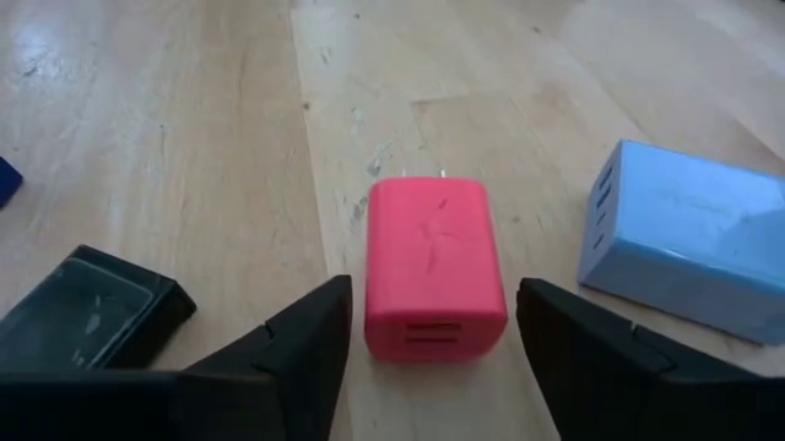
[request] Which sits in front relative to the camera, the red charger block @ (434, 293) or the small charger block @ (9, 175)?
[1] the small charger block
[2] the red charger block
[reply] 2
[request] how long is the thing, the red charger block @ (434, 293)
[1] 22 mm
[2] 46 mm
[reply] 2
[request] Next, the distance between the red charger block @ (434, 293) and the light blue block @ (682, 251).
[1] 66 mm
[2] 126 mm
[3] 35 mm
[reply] 1
